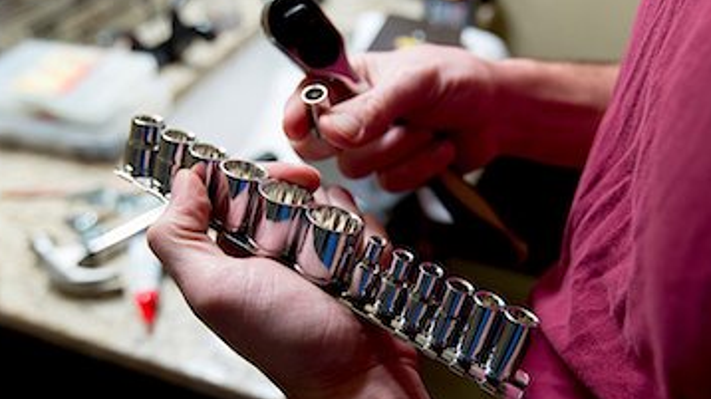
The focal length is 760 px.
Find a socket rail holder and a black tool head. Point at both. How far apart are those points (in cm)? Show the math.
Socket rail holder: pixel (342, 259), depth ~ 38.0 cm
Black tool head: pixel (302, 30), depth ~ 45.6 cm
Gap across the image ~ 13.4 cm
Depth gap = 45.6 - 38.0 = 7.6 cm
Distance = sqrt(gap across the image**2 + depth gap**2) = sqrt(13.4**2 + 7.6**2) = 15.4 cm
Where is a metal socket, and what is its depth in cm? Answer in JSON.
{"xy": [326, 243], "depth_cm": 37.5}
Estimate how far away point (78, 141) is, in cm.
63.6
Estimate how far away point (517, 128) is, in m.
0.586
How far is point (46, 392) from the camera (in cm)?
66.2
